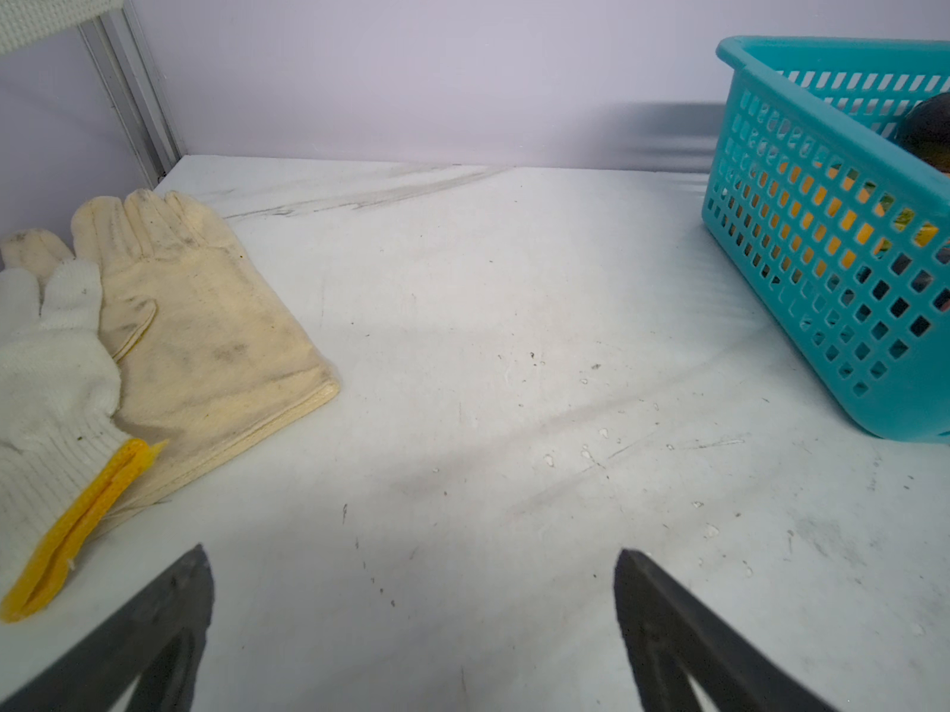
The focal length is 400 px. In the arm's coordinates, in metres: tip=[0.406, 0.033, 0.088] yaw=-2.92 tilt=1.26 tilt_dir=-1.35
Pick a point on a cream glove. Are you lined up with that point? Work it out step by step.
Cream glove: at (203, 321)
Going straight down, the gripper lands at: (417, 650)
Error right in the picture: about -0.126 m
Error up in the picture: about 0.152 m
Picture right, in the arm's axes = (cos(yaw), sin(yaw)) = (cos(-2.92), sin(-2.92)) = (-0.976, -0.220)
Picture up, in the arm's axes = (-sin(yaw), cos(yaw)) = (0.220, -0.976)
Move = error right * picture right + error up * picture up = -0.126 * (-0.976, -0.220) + 0.152 * (0.220, -0.976) = (0.156, -0.121) m
Target = tip + move = (0.406, 0.033) + (0.156, -0.121) = (0.562, -0.088) m
Distance to move = sqrt(0.156^2 + (-0.121)^2) = 0.197 m
Lined up (within 0.02 m)? 0.197 >= 0.02, so no
